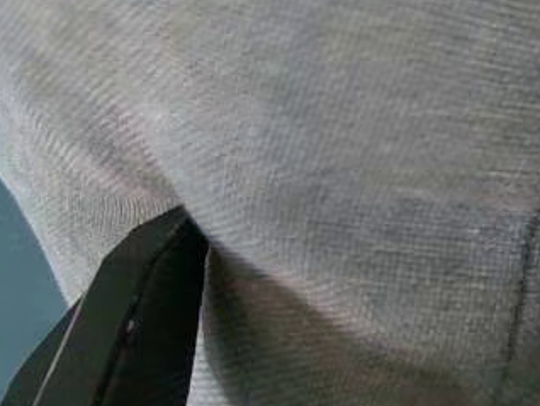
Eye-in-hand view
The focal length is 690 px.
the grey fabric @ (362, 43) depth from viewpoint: 0.070 meters.
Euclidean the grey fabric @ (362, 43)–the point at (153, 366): 0.046 meters.
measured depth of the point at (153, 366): 0.087 meters.
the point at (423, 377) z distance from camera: 0.088 meters.
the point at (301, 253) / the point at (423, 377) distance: 0.022 meters.
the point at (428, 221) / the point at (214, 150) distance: 0.028 meters.
